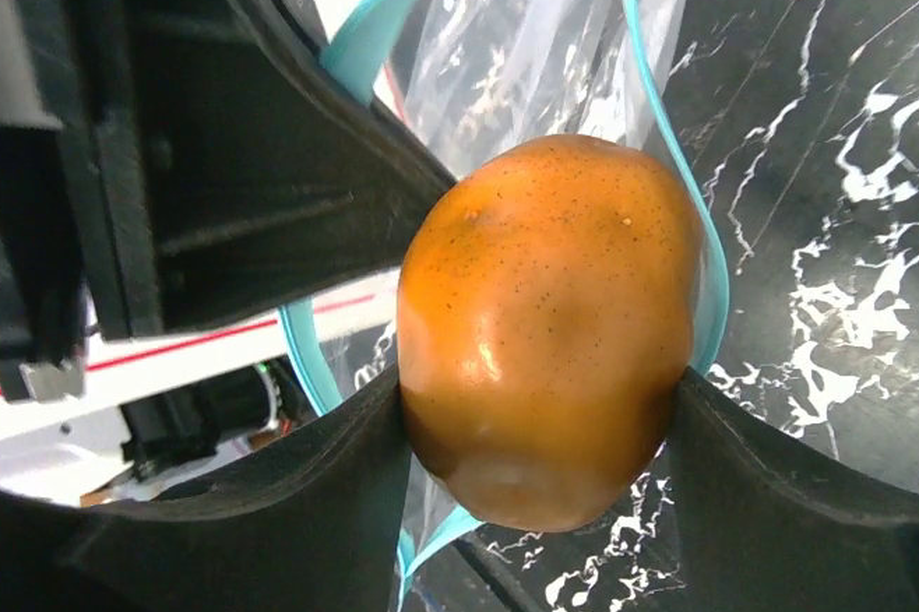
Set the gripper width for the brown-orange round fruit near (550, 320): how wide is it? 0.062 meters
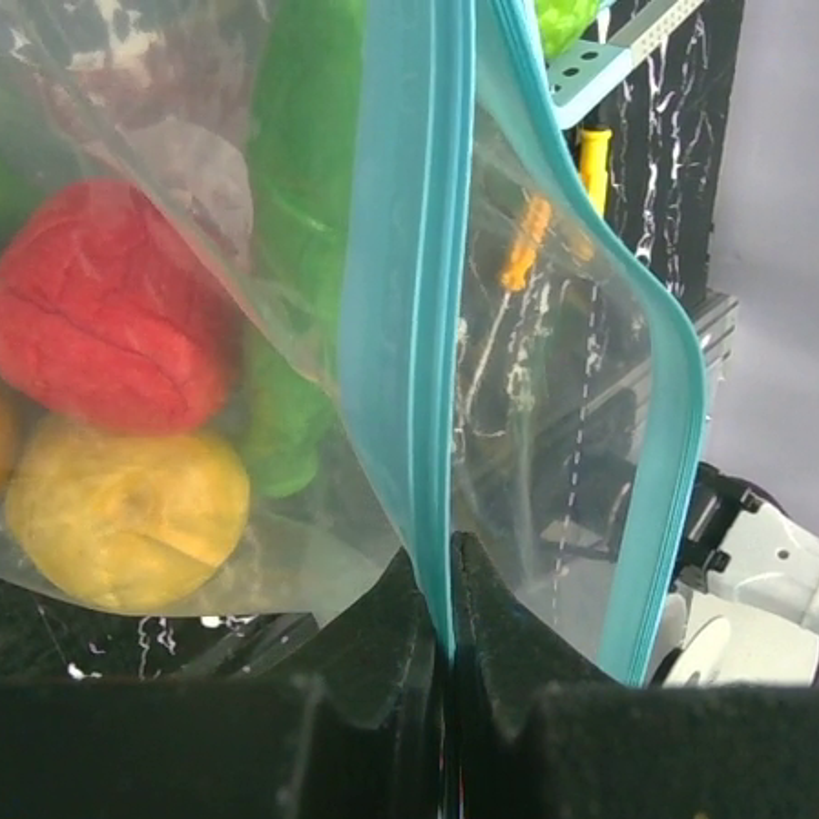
Set the gripper width for the yellow fruit near (128, 517): how wide is it? 0.067 meters
